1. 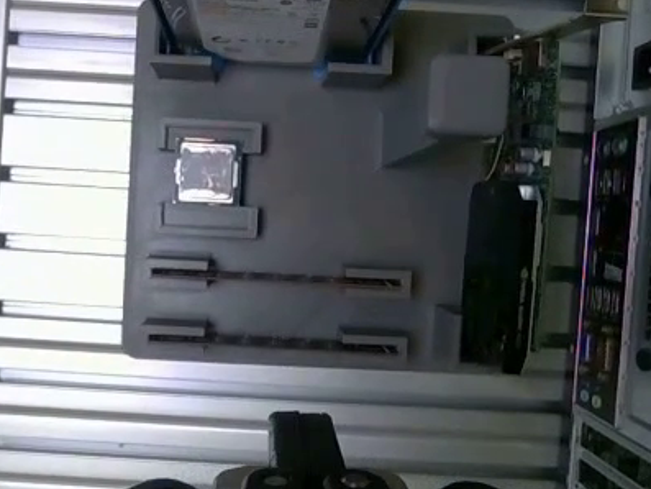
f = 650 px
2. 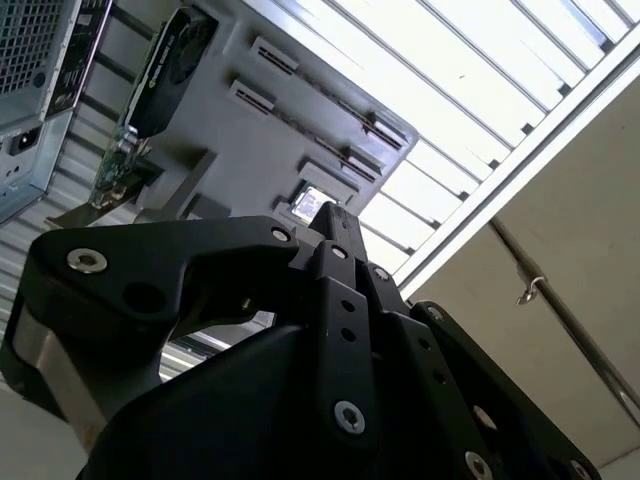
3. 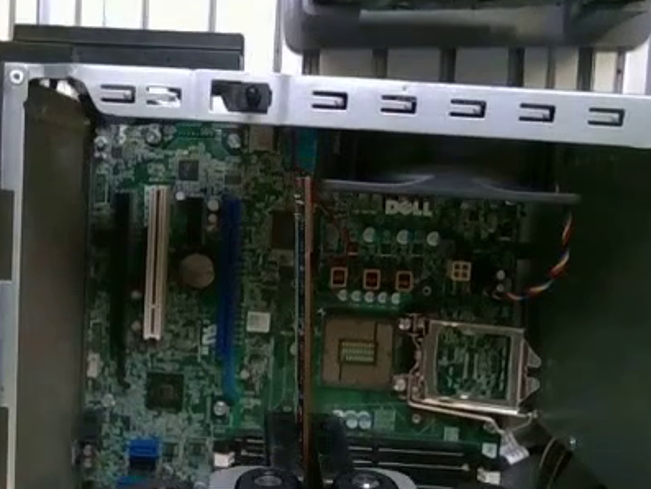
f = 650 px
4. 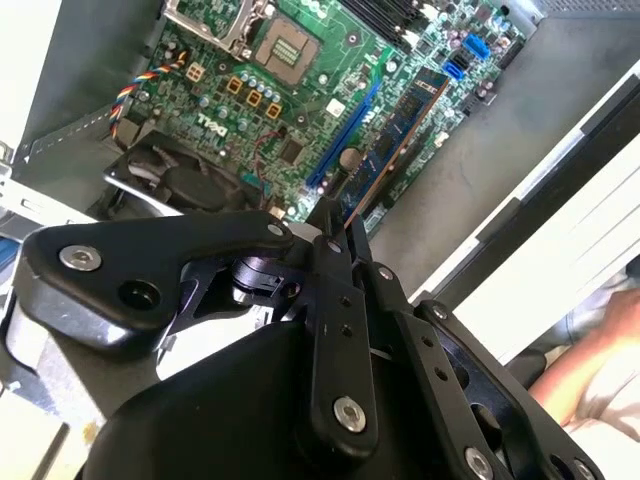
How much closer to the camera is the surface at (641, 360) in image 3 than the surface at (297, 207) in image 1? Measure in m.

0.103

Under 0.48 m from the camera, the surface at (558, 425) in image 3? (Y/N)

Y

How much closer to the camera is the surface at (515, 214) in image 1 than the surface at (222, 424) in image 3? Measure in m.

0.065

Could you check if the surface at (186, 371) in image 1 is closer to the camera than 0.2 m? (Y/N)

N

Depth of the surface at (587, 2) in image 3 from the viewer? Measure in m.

0.345

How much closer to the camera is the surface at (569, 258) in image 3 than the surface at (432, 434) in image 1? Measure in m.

0.054

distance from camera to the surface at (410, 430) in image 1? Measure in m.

0.385

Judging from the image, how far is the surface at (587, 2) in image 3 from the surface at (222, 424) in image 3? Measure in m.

0.303

